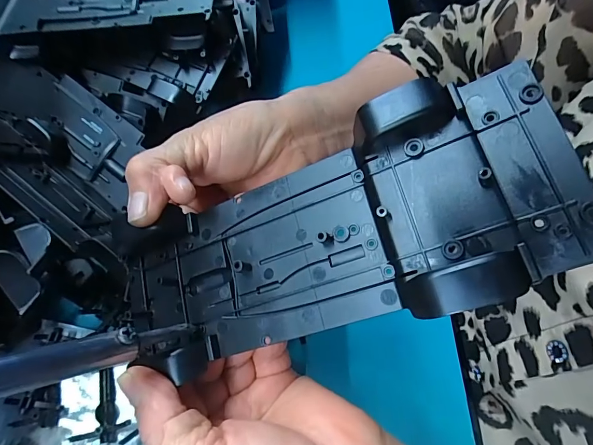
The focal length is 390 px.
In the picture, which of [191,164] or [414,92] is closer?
[414,92]

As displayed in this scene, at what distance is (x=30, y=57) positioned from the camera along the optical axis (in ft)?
1.013

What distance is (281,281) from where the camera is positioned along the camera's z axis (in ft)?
0.535

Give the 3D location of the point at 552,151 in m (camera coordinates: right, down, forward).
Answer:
(0.085, -0.024, 0.127)

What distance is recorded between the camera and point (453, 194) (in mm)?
137

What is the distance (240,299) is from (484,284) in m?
0.099

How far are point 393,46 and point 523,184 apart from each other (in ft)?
0.675

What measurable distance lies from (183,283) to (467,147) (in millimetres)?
136

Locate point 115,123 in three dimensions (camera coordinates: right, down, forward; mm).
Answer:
(-139, -76, 297)

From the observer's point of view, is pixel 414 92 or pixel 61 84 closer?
pixel 414 92

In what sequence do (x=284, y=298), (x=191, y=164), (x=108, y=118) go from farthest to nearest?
1. (x=108, y=118)
2. (x=191, y=164)
3. (x=284, y=298)

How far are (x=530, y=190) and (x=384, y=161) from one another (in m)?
0.050

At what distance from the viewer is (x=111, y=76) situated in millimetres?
324

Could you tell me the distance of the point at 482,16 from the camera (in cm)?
29.0

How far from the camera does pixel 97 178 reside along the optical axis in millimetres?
298

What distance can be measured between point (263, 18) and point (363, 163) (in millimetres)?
286

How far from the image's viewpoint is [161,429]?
14.2 centimetres

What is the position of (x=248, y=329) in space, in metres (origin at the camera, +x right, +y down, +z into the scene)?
(-0.021, 0.046, 0.166)

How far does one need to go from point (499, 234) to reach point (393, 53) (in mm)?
205

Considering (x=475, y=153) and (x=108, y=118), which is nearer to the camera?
(x=475, y=153)

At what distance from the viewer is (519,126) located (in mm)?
132

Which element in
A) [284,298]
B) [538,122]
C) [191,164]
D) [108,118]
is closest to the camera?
[538,122]

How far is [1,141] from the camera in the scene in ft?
0.856
